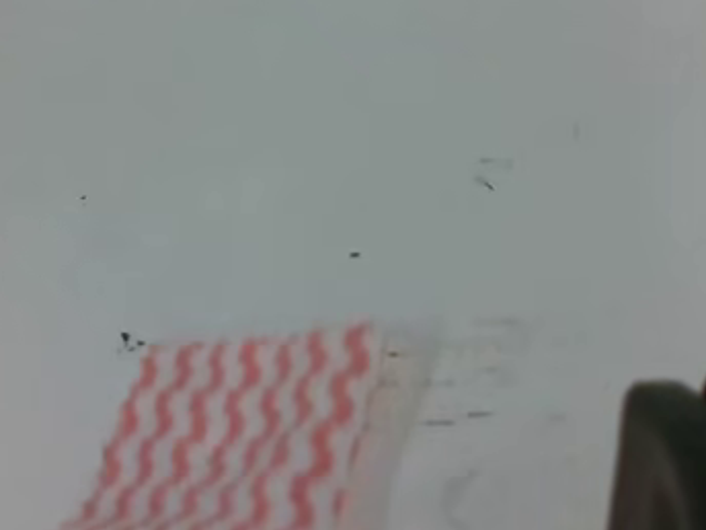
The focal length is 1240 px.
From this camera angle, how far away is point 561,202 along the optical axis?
1.582ft

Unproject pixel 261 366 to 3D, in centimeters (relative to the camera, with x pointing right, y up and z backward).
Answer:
(-3.2, -3.6, -44.6)

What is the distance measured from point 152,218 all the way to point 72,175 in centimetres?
7.2

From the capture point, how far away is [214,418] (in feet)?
1.42

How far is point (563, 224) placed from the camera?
1.550 feet

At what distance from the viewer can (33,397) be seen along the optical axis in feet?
1.59

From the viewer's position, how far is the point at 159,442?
43.3cm

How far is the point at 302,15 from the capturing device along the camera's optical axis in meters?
0.66

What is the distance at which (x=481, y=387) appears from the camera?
41.9cm

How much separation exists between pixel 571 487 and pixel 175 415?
0.14 metres

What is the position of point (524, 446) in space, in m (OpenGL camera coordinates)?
(0.052, -0.056, -0.396)

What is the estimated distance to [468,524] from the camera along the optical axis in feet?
1.24

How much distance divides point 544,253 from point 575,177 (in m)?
0.04

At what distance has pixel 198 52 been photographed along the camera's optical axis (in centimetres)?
66.3

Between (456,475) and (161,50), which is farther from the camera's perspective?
(161,50)

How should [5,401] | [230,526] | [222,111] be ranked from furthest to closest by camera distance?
[222,111], [5,401], [230,526]

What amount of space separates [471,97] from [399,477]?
211mm

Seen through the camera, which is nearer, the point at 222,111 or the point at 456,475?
the point at 456,475

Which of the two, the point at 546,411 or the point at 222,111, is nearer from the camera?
the point at 546,411

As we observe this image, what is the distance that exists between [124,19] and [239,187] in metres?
0.21

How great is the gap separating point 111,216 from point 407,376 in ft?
0.65

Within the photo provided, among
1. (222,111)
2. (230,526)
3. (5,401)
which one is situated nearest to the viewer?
(230,526)

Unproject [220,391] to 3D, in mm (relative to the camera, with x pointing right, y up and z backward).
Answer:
(-47, -45, -443)
